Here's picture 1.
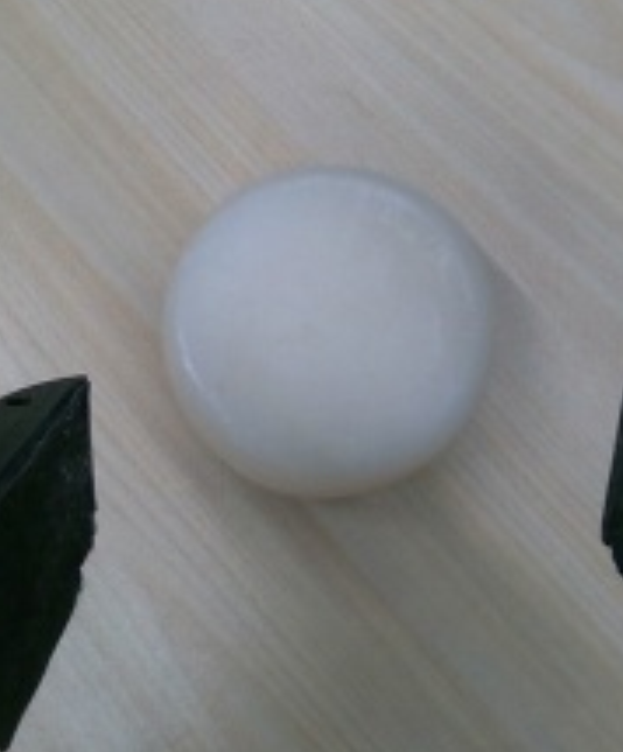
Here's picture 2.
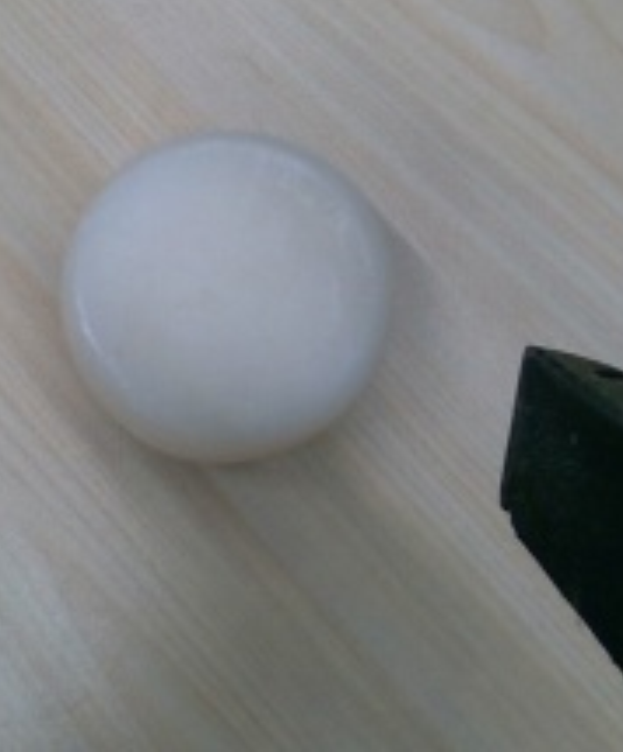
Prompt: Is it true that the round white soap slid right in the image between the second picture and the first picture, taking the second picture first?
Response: yes

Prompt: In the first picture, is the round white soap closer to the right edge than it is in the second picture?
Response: yes

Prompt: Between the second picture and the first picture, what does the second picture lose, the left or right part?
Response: left

